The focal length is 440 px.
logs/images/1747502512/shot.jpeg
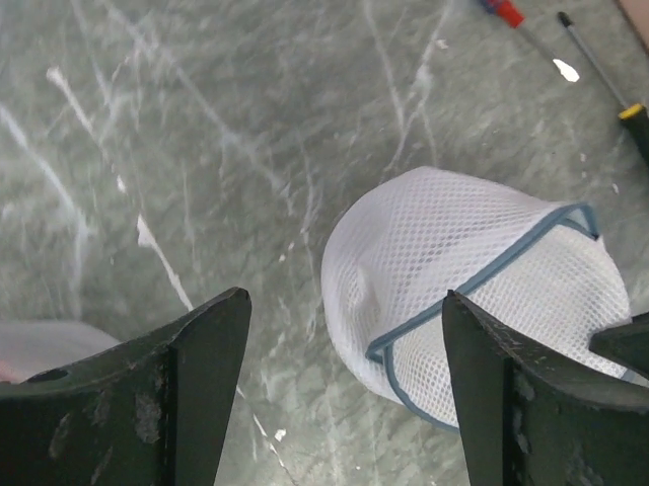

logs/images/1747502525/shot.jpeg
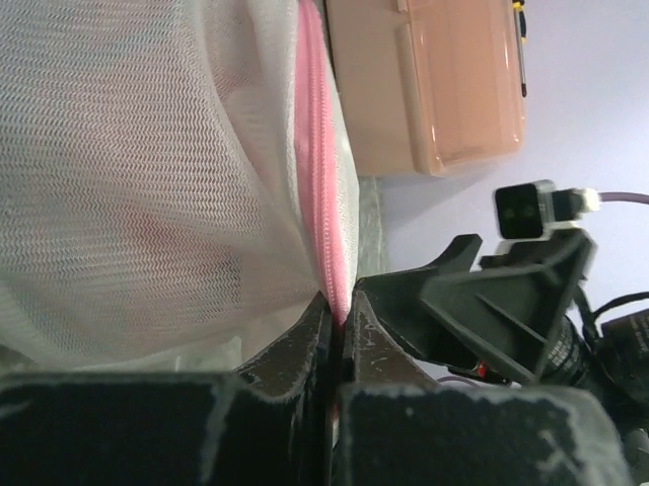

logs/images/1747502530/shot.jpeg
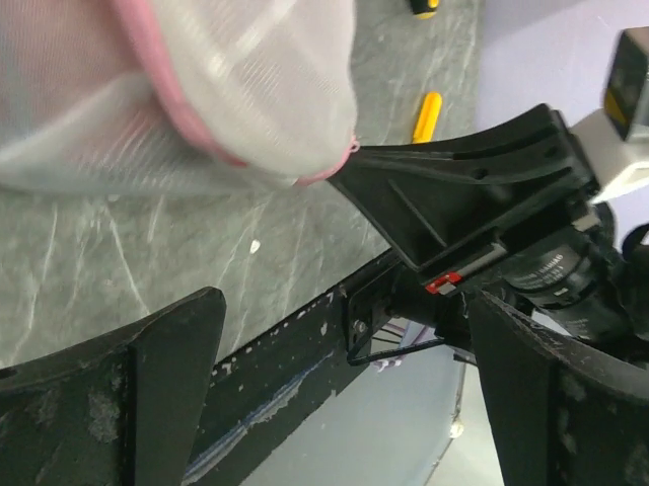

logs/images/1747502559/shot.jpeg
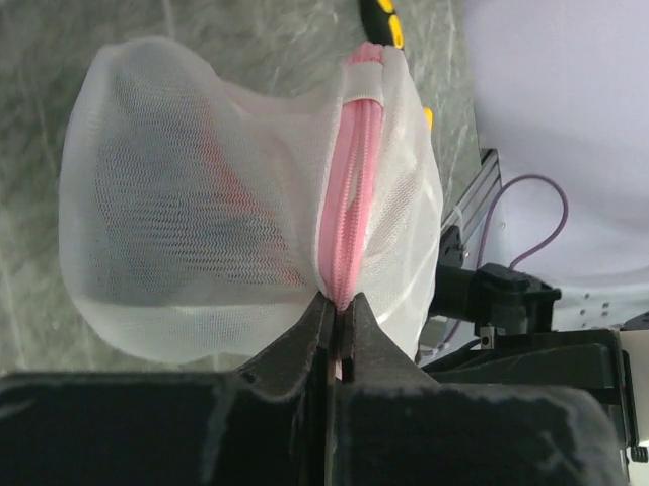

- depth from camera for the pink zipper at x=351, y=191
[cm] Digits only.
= 12.9
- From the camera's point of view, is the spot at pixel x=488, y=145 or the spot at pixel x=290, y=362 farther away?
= spot at pixel x=488, y=145
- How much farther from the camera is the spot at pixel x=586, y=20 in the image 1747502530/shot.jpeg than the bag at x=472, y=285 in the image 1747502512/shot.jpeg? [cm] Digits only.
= 31.3
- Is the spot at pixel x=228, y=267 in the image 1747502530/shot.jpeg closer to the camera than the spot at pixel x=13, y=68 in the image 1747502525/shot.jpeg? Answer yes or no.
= No.
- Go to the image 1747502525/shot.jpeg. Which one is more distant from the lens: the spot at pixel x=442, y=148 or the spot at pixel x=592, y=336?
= spot at pixel x=442, y=148
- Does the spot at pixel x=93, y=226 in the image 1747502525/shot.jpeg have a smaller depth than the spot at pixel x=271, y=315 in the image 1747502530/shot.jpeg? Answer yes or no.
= Yes.
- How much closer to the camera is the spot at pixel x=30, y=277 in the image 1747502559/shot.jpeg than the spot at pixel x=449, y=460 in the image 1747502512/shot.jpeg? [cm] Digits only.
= 9.0
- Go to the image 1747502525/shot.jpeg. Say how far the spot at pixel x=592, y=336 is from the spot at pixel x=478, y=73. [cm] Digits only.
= 30.9
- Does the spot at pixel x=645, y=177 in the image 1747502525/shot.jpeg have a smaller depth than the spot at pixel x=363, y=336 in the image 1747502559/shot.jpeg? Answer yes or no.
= No.
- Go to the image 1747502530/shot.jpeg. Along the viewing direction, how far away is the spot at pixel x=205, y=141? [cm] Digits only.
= 12.7
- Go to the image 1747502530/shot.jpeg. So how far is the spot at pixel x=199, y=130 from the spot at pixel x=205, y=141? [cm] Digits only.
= 0.4
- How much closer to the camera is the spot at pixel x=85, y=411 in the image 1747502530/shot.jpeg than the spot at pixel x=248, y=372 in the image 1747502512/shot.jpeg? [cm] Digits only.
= 22.5
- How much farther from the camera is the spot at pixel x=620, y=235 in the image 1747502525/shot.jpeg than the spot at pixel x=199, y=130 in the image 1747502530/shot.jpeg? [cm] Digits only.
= 48.7
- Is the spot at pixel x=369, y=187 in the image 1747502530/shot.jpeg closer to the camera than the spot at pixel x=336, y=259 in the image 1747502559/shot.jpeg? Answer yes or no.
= No.
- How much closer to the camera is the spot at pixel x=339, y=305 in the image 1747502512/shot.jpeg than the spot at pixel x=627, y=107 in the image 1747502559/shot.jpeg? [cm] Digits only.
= 27.3
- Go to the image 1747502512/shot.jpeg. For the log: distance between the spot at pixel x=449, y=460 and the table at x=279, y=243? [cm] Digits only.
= 20.2
